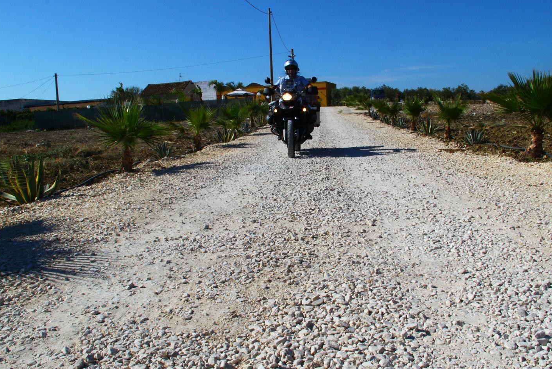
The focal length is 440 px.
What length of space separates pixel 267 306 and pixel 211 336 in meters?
0.50

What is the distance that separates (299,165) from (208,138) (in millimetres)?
9799

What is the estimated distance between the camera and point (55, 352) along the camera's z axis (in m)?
2.62

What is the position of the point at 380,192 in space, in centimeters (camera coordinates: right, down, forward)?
(156, 12, 648)

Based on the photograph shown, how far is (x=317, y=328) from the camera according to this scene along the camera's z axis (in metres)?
2.79

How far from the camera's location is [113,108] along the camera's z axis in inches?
359

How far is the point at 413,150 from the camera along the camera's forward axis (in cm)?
1120

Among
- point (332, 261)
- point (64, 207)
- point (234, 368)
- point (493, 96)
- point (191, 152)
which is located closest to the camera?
point (234, 368)

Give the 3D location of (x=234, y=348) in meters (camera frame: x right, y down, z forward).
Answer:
(-0.25, 0.98, 2.61)

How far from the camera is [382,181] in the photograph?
23.9 ft

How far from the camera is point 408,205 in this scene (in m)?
5.65

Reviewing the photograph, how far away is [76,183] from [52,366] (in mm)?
7714

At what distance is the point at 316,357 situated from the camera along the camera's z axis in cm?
249

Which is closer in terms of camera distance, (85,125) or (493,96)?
(493,96)

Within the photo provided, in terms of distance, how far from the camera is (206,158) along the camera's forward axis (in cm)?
1114

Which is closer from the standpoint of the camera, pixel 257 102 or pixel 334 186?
pixel 334 186

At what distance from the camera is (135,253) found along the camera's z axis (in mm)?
4203

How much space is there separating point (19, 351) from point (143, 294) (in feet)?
2.93

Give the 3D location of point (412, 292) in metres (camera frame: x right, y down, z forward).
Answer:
(1.02, 0.81, 3.23)

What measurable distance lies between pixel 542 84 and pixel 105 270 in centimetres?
856

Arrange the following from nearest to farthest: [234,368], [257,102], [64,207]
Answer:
[234,368] < [64,207] < [257,102]

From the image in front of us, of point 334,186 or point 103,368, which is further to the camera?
point 334,186

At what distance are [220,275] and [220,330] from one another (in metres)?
0.84
